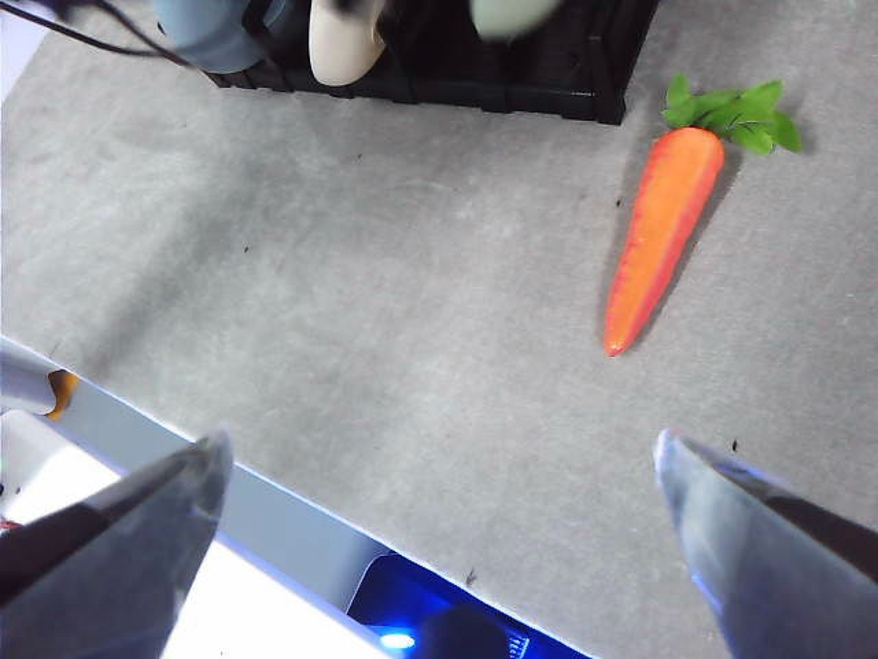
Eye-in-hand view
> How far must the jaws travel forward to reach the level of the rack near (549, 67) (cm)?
37.0cm along the approach axis.
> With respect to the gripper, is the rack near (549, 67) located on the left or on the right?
Right, as far as I can tell.
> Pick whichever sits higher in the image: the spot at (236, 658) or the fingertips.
The fingertips are higher in the image.
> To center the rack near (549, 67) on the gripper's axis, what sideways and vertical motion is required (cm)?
You'd move 7.3cm to the right and 8.5cm up.
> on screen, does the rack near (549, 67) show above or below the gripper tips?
The rack near (549, 67) appears above the gripper tips in the image.
